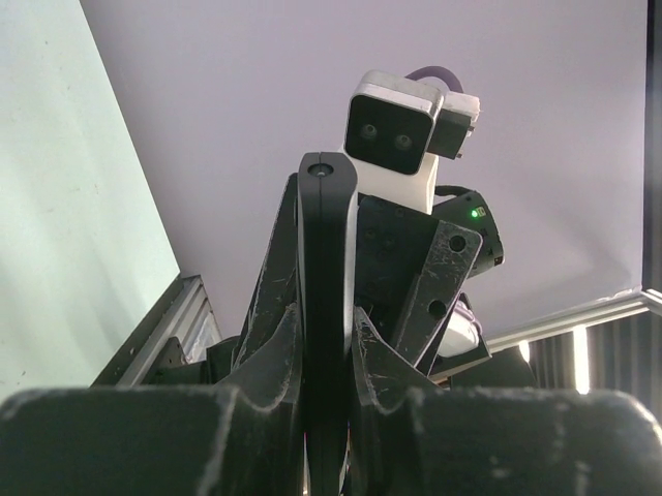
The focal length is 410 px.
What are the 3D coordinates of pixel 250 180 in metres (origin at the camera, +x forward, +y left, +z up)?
(0.734, 0.152, 0.129)

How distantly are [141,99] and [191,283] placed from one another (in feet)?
1.076

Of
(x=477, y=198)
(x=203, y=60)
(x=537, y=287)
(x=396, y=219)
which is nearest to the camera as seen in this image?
(x=396, y=219)

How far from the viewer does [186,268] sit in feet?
2.541

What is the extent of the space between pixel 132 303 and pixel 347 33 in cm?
53.5

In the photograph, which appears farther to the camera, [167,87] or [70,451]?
[167,87]

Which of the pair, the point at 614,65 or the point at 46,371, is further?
the point at 614,65

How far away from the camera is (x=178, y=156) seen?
0.709 meters

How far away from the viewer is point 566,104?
2.406 feet

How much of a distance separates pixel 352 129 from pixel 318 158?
126mm

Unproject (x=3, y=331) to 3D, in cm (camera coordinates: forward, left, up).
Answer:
(30.0, 24.8, -6.0)

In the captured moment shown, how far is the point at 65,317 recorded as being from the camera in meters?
0.374

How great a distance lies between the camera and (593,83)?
2.378 feet

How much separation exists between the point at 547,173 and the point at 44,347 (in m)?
0.820

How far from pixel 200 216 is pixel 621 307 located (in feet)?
2.993

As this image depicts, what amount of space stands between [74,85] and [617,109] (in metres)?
0.885

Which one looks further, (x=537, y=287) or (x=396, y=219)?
(x=537, y=287)

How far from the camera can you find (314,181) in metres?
0.089

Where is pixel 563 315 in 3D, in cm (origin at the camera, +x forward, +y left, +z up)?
(88.6, -50.5, -14.2)

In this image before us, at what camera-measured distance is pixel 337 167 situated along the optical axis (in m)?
0.093

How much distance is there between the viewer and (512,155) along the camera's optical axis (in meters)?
0.755

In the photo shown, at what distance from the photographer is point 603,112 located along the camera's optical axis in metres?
0.745

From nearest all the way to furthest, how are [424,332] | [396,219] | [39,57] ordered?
[424,332] < [396,219] < [39,57]
